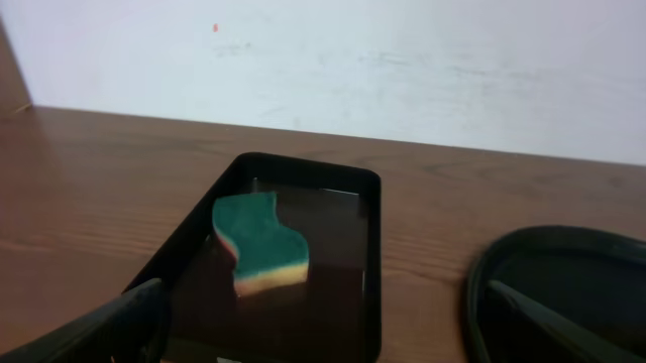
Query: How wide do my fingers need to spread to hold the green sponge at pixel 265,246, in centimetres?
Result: That'd be about 6.7 centimetres.
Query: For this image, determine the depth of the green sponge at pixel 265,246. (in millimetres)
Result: Approximately 302 millimetres.
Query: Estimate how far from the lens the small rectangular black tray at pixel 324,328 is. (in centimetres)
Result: The depth is 26.7 centimetres.
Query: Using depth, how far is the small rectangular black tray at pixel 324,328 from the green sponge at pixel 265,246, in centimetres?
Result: 8.8 centimetres
